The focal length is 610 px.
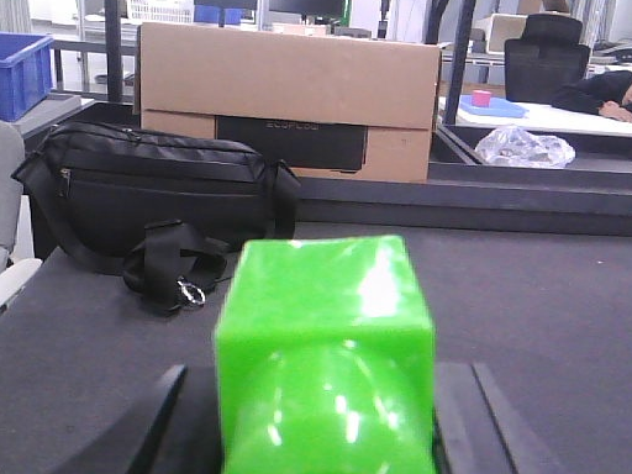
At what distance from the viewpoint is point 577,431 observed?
54.7 cm

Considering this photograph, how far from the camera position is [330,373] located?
0.080 m

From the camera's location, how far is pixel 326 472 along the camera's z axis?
0.074 metres

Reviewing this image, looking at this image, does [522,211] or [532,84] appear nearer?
[522,211]

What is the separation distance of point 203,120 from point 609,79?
2.072 metres

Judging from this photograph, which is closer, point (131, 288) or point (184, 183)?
point (131, 288)

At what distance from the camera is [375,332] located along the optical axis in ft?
0.273

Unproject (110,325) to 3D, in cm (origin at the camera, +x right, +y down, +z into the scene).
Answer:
(-21.7, 9.3, 64.6)

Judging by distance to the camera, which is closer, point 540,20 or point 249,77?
point 249,77

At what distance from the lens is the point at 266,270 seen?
100mm

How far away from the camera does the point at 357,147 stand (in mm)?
941

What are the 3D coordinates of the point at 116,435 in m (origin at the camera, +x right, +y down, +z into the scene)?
(-0.028, 0.028, 0.086)

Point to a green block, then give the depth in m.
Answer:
(325, 407), 0.076 m

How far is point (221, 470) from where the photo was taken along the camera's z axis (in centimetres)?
8.6

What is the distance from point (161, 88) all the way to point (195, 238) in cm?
28.0

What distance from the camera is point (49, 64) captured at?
1.621 meters

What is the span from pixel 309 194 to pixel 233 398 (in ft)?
2.813

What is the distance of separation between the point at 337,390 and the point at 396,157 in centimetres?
89.6
